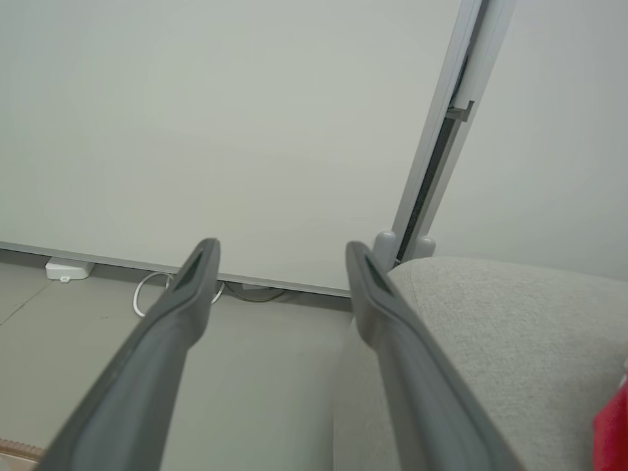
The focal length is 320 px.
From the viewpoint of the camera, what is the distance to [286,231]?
662 millimetres

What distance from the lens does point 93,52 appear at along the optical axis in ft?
1.606

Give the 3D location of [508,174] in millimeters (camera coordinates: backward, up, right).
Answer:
(-607, 112, 353)

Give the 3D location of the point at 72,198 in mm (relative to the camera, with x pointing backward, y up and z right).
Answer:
(-616, 77, -501)

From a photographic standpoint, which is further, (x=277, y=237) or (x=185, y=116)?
(x=277, y=237)

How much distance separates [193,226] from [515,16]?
2.154 feet

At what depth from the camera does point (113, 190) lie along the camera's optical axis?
0.610m

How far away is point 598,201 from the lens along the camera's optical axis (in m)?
0.630

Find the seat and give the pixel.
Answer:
(523, 314)

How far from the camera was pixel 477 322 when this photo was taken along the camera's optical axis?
0.287 meters

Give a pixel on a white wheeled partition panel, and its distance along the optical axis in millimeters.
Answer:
[163,130], 556 millimeters

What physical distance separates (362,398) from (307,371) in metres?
0.327

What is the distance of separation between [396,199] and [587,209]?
0.366 m

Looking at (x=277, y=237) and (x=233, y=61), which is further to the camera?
(x=277, y=237)

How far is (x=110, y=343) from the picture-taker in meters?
0.588

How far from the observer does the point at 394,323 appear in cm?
7.7

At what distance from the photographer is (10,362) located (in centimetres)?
50.8

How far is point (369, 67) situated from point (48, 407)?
752mm

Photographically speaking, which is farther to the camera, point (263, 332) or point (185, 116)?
point (263, 332)
